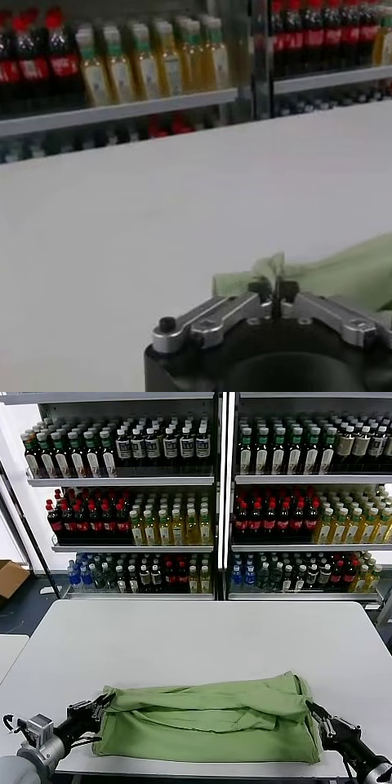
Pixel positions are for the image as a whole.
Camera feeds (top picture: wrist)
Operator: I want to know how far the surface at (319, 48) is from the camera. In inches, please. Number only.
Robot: 43.8
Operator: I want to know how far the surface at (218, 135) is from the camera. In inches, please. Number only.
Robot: 22.4
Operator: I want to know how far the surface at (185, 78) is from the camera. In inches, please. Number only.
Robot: 42.2
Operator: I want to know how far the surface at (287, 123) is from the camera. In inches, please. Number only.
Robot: 23.1
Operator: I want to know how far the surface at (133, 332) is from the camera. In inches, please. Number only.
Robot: 10.3
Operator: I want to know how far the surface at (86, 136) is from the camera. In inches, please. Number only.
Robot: 50.0
